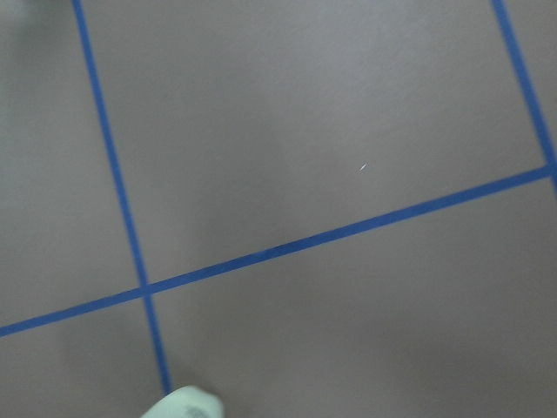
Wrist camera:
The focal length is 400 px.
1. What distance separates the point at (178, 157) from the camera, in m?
I'd estimate 0.411 metres.
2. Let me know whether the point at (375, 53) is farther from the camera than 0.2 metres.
Yes.
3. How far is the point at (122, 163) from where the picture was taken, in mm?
Looks like 422 millimetres.
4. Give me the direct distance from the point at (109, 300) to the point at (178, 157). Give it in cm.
Approximately 16.5 centimetres.
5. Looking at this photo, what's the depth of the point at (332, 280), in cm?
37.5 centimetres.
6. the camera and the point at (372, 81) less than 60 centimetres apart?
Yes.
